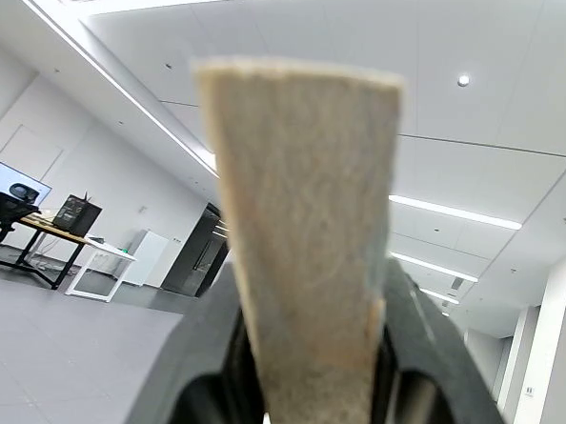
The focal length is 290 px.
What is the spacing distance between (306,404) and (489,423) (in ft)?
0.111

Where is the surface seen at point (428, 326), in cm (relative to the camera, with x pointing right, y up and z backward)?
(2.8, -2.2, -5.4)

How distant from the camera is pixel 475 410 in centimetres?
4.2

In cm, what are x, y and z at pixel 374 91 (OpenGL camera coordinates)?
(1.4, 1.8, -4.4)

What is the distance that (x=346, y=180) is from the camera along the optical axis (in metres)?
0.047

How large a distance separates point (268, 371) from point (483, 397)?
3.8 centimetres

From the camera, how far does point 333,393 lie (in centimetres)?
5.8

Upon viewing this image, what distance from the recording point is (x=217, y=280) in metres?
0.068

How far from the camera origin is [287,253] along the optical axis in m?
0.051

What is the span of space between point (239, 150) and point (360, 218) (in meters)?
0.023

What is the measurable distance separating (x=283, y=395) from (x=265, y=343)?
14 mm

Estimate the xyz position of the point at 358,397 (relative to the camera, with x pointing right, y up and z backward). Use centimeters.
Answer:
(1.6, -4.0, -5.8)

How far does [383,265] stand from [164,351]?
45 millimetres

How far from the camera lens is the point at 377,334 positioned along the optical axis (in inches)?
2.13

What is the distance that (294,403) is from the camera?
0.060 metres

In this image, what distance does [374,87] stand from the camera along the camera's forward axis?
0.144 ft

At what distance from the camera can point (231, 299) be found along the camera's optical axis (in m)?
0.062
